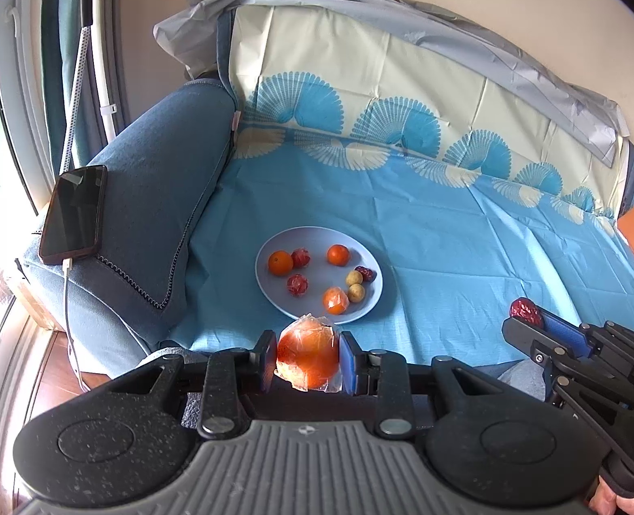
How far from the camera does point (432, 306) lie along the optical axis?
46.6cm

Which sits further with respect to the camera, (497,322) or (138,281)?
(497,322)

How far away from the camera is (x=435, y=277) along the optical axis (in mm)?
516

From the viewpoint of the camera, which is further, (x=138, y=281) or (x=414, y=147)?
(x=414, y=147)

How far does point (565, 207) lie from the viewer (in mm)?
836

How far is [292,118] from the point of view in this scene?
73.3cm

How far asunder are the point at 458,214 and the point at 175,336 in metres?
0.646

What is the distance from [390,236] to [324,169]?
0.248 m

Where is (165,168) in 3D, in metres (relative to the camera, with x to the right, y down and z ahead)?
(-0.225, -0.134, 0.396)

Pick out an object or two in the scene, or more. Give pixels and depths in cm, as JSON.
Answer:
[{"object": "blue patterned cloth", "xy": [460, 237], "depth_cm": 60.9}, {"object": "pale blue plate", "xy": [369, 254], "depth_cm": 49.3}, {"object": "dark phone", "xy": [73, 215], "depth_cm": 25.2}]

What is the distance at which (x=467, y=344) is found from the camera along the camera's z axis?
1.384 ft

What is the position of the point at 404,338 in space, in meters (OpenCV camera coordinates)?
(0.128, 0.117, 0.417)

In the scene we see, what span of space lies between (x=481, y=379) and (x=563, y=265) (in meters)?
0.826

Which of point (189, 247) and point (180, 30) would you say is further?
point (180, 30)

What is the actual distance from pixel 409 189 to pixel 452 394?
0.692 m

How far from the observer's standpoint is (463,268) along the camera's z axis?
0.544m

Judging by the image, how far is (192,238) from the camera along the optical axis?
0.468m

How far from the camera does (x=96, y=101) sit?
646 mm
